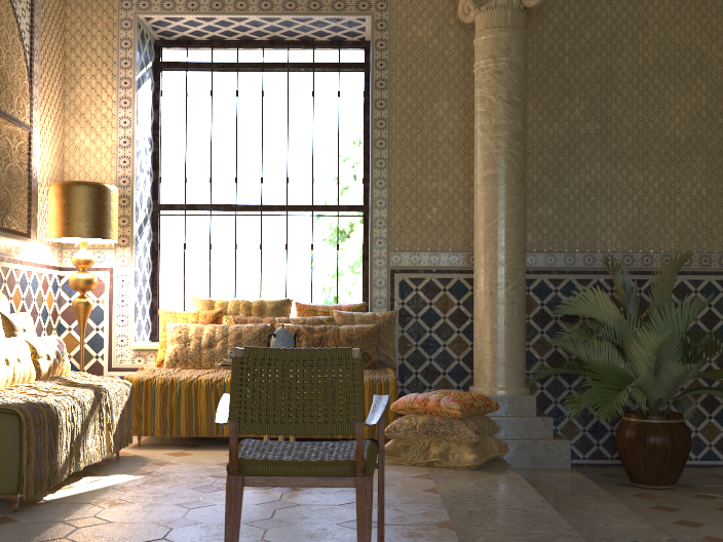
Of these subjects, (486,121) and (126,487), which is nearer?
(126,487)

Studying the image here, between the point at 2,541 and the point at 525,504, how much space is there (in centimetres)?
357

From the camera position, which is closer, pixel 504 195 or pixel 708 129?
pixel 504 195

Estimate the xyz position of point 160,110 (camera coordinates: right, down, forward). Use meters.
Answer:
(-2.62, -2.09, 11.90)

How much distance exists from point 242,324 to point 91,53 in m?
3.80

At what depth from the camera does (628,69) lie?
10.9 m

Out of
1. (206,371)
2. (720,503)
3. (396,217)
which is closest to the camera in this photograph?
(720,503)

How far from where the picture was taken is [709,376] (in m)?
8.90

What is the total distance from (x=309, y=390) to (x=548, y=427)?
5796 mm

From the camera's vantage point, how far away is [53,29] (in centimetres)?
1057

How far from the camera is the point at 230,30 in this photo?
11.5 metres

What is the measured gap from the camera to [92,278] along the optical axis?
994 centimetres

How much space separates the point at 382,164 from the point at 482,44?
70.9 inches

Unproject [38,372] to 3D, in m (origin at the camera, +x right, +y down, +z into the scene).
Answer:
(-2.81, 0.88, 7.86)

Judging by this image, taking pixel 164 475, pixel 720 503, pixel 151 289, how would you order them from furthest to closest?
1. pixel 151 289
2. pixel 720 503
3. pixel 164 475

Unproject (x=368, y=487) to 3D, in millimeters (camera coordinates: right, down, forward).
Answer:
(33, 1063, 4440)

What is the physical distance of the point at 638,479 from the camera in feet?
30.4

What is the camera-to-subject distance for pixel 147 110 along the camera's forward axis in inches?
452

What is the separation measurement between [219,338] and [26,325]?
90.7 inches

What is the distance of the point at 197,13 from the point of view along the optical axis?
10957 mm

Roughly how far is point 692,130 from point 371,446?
7.58 meters

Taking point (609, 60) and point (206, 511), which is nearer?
point (206, 511)

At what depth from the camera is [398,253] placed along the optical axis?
35.4 ft
